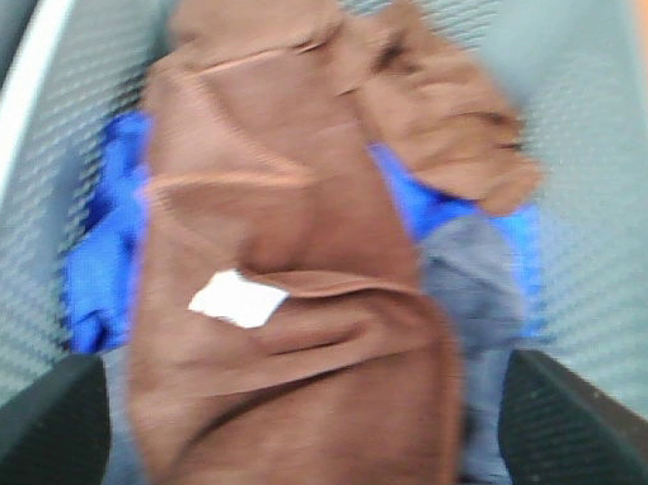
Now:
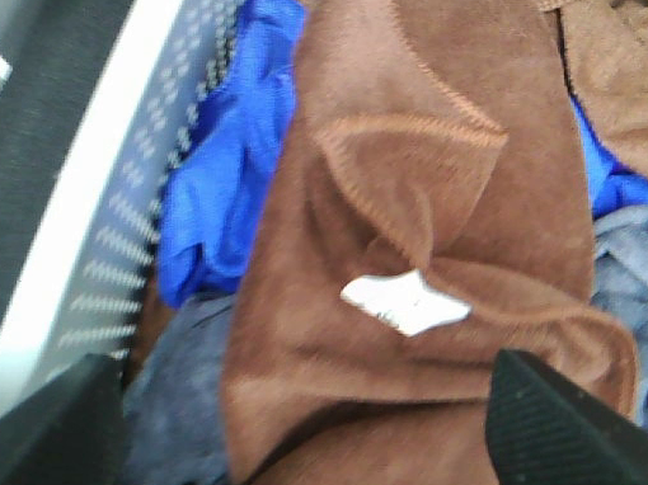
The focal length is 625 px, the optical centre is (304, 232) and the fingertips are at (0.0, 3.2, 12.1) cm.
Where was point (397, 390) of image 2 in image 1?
[262, 380]
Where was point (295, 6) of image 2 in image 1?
[150, 122]
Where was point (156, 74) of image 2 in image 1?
[18, 170]
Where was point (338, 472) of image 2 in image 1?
[225, 452]
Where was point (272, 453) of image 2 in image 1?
[180, 455]
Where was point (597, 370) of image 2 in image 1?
[418, 335]
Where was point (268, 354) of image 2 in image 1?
[158, 372]
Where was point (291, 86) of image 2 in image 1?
[149, 173]
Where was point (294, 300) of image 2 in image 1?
[172, 327]
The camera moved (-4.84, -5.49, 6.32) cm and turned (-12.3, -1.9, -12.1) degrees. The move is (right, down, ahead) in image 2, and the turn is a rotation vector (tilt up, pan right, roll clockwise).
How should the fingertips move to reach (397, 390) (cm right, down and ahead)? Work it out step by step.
In image 1: (262, 380)
Lens distortion: small
Corrected for the turn = (262, 380) rotated by (12.3, 1.9, 12.1) degrees = (268, 234)
Disparity in y = 234 − 390 = -156 px
Pixels from centre = 234 − 232 = 2 px
Depth = (focal length × move down − pixels from centre × move ahead) / disparity = (625 × (-5.49) − 2 × 6.32) / (-156) = (-3431.25 − 12.64) / (-156) = -3443.89 / (-156) = 22.1 cm
Right of the camera = (x − centre x) × depth / focal length = (397 − 304) × 22.1 / 625 = 3.3 cm
Down from the camera = (y − centre y) × depth / focal length = (390 − 232) × 22.1 / 625 = 5.6 cm
Offset = (right, down, depth) − fingertips = (3.3, 5.6, 22.1) − (0.0, 3.2, 12.1) = (3.3, 2.4, 10.0) cm
Would closing now pinch that exact spot? no
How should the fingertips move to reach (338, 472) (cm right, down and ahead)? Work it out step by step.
In image 1: (225, 452)
Lens distortion: small
Corrected for the turn = (225, 452) rotated by (12.3, 1.9, 12.1) degrees = (221, 292)
Disparity in y = 292 − 472 = -180 px
Pixels from centre = 292 − 232 = 60 px
Depth = (focal length × move down − pixels from centre × move ahead) / disparity = (625 × (-5.49) − 60 × 6.32) / (-180) = (-3431.25 − 379.2) / (-180) = -3810.45 / (-180) = 21.2 cm
Right of the camera = (x − centre x) × depth / focal length = (338 − 304) × 21.2 / 625 = 1.2 cm
Down from the camera = (y − centre y) × depth / focal length = (472 − 232) × 21.2 / 625 = 8.1 cm
Offset = (right, down, depth) − fingertips = (1.2, 8.1, 21.2) − (0.0, 3.2, 12.1) = (1.2, 4.9, 9.1) cm
Would closing now pinch that exact spot? no
